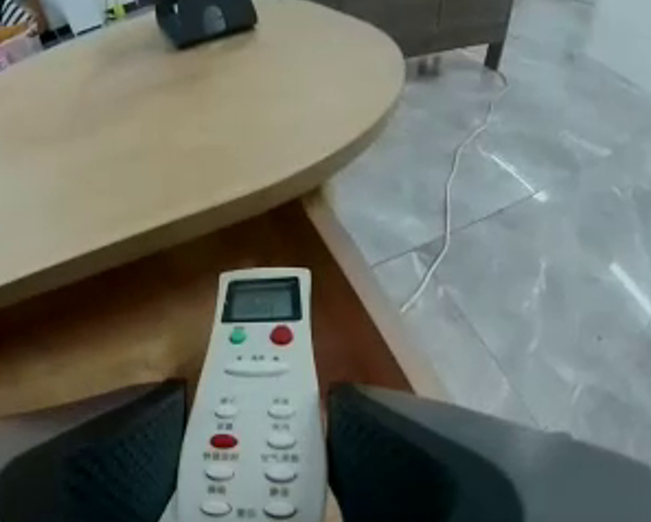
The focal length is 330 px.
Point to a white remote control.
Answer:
(255, 435)

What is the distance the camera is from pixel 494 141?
0.912 meters

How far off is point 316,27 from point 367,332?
28.1 cm

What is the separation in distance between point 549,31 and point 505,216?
5.958ft

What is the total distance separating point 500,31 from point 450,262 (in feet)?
3.382

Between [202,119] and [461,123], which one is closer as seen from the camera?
[202,119]

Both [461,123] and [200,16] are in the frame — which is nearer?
[200,16]

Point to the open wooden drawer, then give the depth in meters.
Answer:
(16, 369), 0.183 meters

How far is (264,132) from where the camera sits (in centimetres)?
16.9

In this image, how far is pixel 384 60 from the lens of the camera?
0.225m

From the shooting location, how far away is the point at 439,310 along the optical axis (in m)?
0.612

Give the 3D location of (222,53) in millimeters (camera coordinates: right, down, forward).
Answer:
(-85, -180, 244)

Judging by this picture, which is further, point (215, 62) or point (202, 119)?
point (215, 62)

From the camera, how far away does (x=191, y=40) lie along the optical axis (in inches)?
10.08

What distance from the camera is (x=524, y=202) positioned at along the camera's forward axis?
0.770 metres

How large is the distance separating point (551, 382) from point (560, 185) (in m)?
0.543

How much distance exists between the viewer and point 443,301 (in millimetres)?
623

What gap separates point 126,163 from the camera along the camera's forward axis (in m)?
0.156

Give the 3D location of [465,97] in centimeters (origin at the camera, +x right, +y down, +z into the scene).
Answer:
(50.8, -55.2, 106.3)
